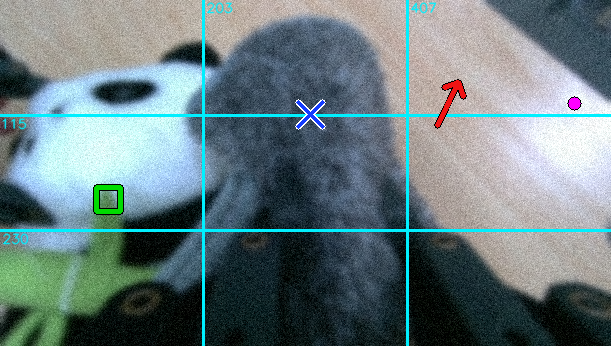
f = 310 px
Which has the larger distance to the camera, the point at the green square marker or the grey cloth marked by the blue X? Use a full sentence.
In terms of distance to the camera, between the point at the green square marker and the grey cloth marked by the blue X the larger belongs to the point at the green square marker.
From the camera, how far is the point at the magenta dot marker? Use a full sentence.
The z-distance from the camera to the point at the magenta dot marker is 263 millimeters.
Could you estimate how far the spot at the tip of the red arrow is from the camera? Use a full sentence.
The spot at the tip of the red arrow lies at roughly 267 millimeters from the camera.
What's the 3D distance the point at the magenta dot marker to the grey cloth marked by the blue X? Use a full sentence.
Between the point at the magenta dot marker and the grey cloth marked by the blue X, the distance is 287 millimeters.
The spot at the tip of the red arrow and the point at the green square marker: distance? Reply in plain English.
Straight-line distance, the spot at the tip of the red arrow to the point at the green square marker: 269 millimeters.
